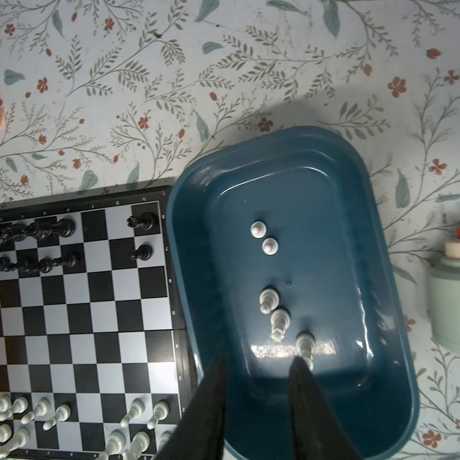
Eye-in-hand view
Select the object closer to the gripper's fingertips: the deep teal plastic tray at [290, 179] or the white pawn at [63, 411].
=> the deep teal plastic tray
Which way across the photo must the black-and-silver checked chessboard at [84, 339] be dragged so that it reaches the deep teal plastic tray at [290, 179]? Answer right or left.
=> right
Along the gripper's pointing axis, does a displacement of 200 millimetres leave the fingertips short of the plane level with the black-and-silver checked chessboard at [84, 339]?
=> nope
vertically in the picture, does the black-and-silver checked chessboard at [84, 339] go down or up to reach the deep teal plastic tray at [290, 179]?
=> up
